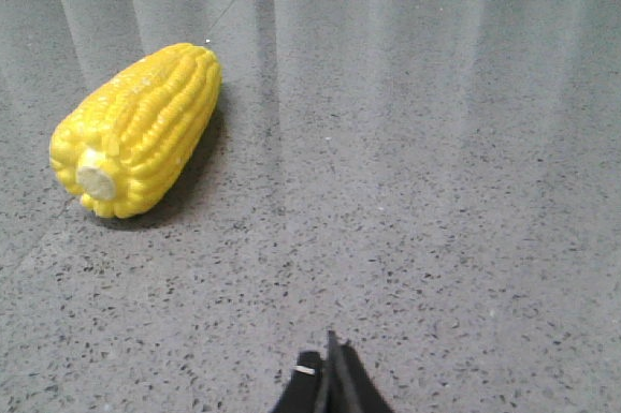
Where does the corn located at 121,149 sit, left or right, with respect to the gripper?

Left.

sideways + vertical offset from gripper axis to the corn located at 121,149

Move the gripper 0.085 m left and 0.031 m up.

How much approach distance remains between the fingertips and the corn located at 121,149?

The corn located at 121,149: 0.118 m.

